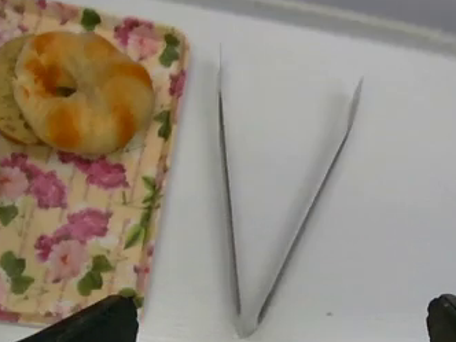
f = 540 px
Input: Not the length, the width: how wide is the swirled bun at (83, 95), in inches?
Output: About 4.2 inches
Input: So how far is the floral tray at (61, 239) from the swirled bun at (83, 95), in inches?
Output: About 4.7 inches
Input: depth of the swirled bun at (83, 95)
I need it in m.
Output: About 0.429 metres
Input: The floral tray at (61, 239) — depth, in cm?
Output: About 44.2 centimetres
